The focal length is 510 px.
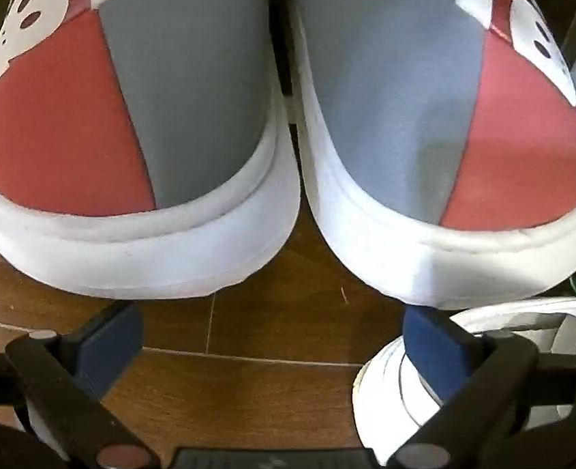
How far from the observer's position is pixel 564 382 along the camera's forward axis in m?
0.09

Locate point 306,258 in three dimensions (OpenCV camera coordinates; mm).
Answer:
(13, 16, 350)

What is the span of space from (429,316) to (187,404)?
0.655 feet

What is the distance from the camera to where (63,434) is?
6.8 centimetres

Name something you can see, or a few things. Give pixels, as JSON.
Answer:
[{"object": "white sneaker", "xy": [384, 404]}]

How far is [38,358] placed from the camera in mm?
91

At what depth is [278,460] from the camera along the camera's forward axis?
0.209 feet

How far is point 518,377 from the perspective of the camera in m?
0.09

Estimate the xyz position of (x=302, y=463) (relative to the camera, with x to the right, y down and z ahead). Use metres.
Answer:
(0.002, 0.031, 0.063)

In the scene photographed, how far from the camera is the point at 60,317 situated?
0.31m

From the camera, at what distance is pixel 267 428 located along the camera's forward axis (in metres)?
0.28

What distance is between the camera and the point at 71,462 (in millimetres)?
64
